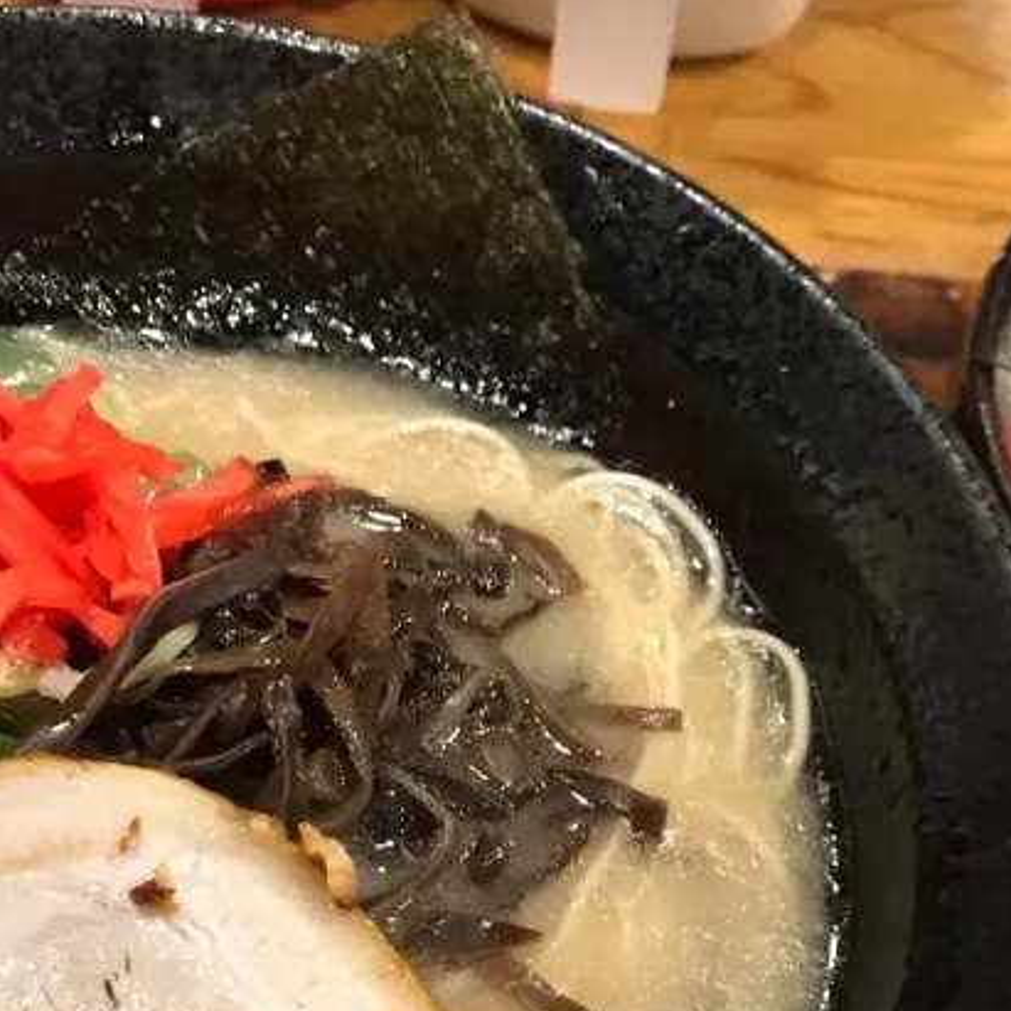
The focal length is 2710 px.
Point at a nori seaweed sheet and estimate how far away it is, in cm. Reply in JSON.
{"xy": [352, 237], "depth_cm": 38.9}
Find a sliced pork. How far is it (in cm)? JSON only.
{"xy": [87, 997], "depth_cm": 31.8}
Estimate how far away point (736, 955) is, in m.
0.346
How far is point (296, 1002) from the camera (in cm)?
31.4
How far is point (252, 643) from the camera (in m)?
0.344
